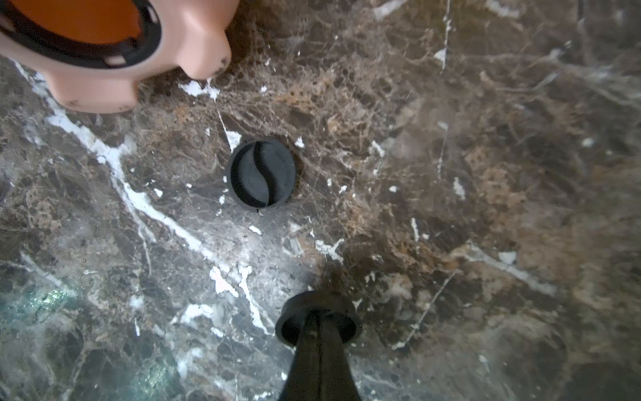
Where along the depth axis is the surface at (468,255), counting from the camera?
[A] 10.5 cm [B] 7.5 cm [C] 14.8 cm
A
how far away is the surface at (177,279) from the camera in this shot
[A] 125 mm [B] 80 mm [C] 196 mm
A
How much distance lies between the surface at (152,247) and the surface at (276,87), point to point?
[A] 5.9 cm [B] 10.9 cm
B
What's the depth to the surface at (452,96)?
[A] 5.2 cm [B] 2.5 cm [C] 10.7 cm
C
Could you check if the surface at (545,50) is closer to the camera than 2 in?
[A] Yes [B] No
B
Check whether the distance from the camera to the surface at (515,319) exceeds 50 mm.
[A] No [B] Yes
B
